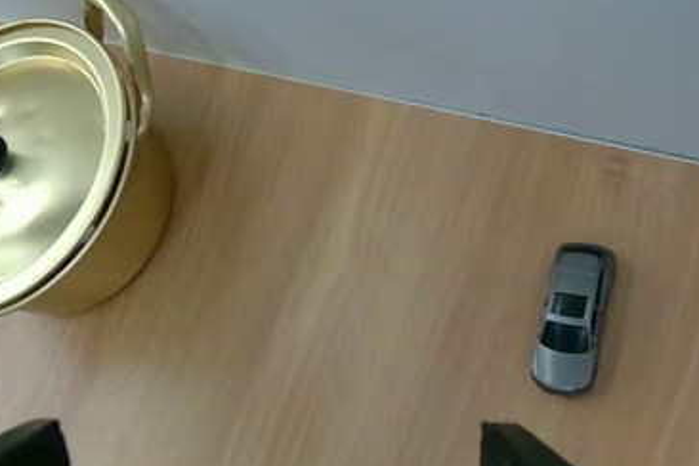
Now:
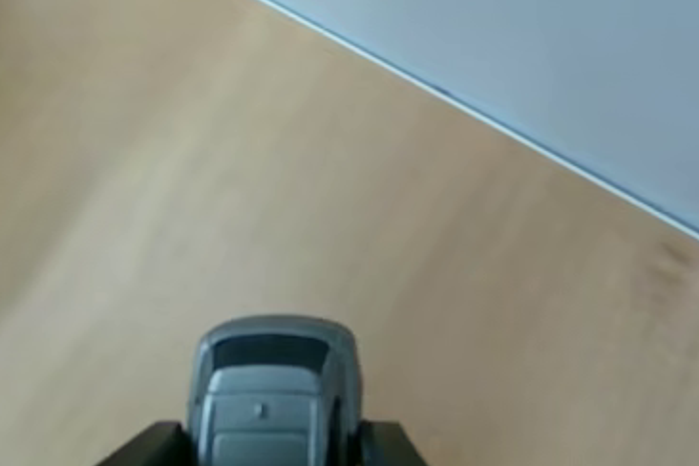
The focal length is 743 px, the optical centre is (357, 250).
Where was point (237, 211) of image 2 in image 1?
[394, 204]
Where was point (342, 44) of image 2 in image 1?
[425, 108]
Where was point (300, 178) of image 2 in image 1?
[421, 179]
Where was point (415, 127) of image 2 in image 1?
[473, 138]
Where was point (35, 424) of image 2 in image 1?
[321, 334]
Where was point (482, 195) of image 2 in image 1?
[515, 161]
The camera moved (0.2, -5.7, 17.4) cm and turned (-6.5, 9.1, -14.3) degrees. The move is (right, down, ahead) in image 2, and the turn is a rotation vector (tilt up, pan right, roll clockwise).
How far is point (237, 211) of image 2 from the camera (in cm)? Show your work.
Match in image 1: (394, 204)
Lens distortion: small
Without the rotation = (394, 204) rotated by (6.5, -9.1, 14.3) degrees = (298, 115)
Parallax in y = 115 - 211 = -96 px
Pixels from centre = 115 - 250 = -135 px
Depth = (focal length × move down - pixels from centre × move ahead) / parallax = (743 × (-5.7) - (-135) × 17.4) / (-96) = (-4235.1 - (-2349)) / (-96) = -1886.1 / (-96) = 19.6 cm
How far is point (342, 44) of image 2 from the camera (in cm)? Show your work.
Match in image 1: (425, 108)
Lens distortion: small
Without the rotation = (425, 108) rotated by (6.5, -9.1, 14.3) degrees = (352, 27)
Parallax in y = 27 - 44 = -17 px
Pixels from centre = 27 - 250 = -223 px
Depth = (focal length × move down - pixels from centre × move ahead) / parallax = (743 × (-5.7) - (-223) × 17.4) / (-17) = (-4235.1 - (-3880.2)) / (-17) = -354.9 / (-17) = 20.9 cm
